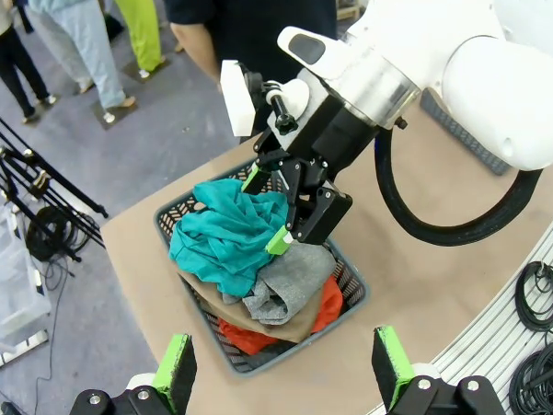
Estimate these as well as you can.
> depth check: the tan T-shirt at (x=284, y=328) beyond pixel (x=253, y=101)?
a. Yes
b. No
a
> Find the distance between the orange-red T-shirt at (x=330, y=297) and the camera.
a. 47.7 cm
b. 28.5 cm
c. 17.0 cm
a
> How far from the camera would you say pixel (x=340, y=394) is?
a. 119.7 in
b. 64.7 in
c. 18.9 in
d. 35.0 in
c
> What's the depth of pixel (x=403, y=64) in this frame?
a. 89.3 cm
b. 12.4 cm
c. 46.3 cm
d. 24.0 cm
d
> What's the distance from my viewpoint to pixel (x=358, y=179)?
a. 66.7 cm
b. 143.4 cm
a
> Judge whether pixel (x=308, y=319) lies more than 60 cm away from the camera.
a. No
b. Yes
a
